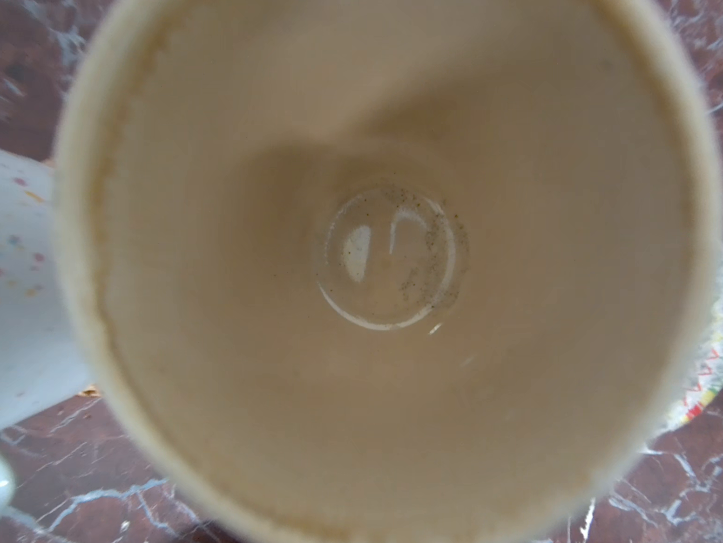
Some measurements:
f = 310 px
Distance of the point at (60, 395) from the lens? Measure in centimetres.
Roughly 11.2 cm.
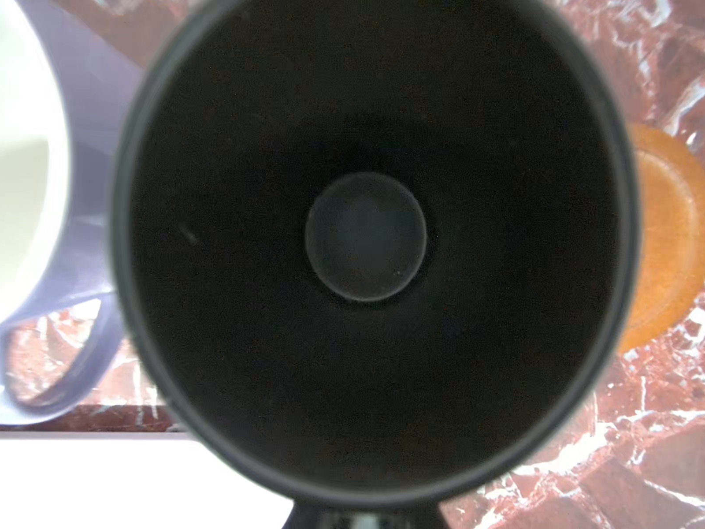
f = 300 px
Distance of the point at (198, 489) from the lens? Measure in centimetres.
Roughly 17.5 cm.
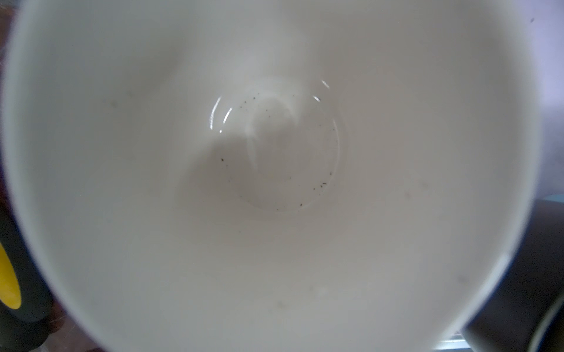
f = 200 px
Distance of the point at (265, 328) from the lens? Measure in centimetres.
Roughly 5.4 cm.
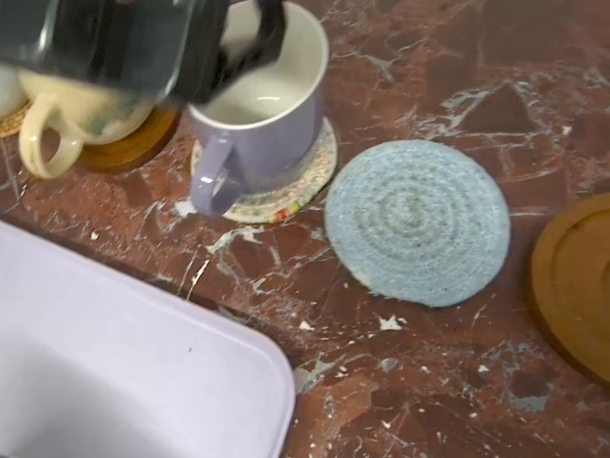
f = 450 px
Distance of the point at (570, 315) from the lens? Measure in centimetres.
Roughly 29.5 cm.
